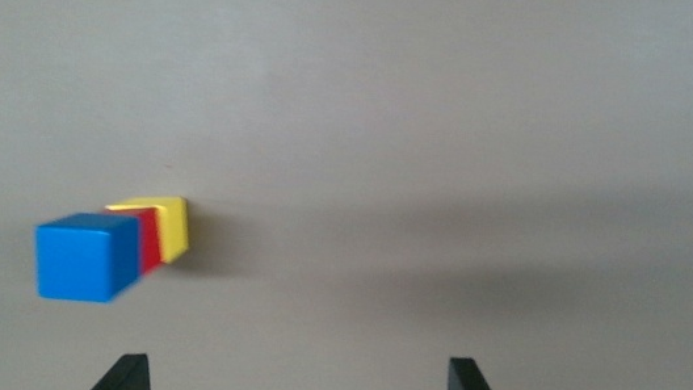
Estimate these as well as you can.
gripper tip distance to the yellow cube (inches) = 11.8
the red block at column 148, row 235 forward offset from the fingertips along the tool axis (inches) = 8.8
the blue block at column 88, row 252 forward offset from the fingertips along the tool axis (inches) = 6.4
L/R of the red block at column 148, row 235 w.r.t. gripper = left
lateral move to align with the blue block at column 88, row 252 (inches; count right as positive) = -5.8
